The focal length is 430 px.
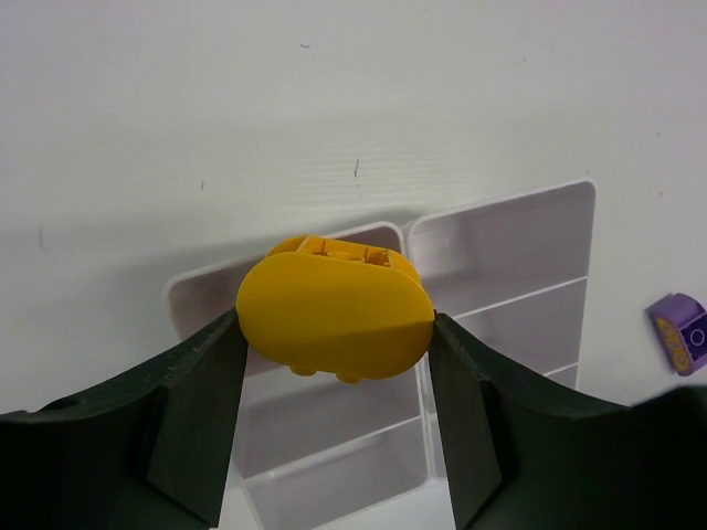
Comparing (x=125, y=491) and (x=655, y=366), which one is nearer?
(x=125, y=491)

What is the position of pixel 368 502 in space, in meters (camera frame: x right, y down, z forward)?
(0.006, 0.134, 0.243)

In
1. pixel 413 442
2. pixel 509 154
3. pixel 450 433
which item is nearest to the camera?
pixel 450 433

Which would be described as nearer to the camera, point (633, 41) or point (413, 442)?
point (413, 442)

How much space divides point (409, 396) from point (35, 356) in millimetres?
230

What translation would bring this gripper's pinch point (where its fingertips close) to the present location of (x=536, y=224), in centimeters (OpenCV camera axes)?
(9.9, -4.0, 7.5)

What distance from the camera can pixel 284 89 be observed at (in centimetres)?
29.7

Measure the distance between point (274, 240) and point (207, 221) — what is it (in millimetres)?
46

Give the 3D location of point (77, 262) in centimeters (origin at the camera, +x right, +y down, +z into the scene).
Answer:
(-17.6, -0.2, 27.0)

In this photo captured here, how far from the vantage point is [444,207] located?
322 millimetres

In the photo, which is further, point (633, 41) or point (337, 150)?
point (633, 41)

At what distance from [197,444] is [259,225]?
0.683 ft

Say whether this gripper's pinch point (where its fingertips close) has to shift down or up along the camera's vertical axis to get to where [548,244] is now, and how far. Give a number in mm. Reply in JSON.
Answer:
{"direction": "up", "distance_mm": 29}

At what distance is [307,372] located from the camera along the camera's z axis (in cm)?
14.3

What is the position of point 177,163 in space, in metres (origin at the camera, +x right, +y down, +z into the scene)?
(-0.119, -0.067, 0.283)

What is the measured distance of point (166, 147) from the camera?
28.2 cm

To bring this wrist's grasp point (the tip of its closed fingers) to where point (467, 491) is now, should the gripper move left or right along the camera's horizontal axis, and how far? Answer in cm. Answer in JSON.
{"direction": "right", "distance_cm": 3.2}

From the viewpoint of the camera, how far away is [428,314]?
0.447ft

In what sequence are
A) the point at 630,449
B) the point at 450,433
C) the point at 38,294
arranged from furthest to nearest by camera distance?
1. the point at 38,294
2. the point at 450,433
3. the point at 630,449

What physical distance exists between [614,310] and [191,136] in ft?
1.149

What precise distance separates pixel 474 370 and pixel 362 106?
10.15 inches

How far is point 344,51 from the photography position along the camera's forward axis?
12.05 inches

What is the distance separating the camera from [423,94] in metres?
0.319

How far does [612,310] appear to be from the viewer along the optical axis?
1.155 ft

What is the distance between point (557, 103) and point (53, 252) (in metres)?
0.377

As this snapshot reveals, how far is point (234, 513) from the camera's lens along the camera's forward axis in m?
0.290

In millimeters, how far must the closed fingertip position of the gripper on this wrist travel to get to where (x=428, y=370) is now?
82
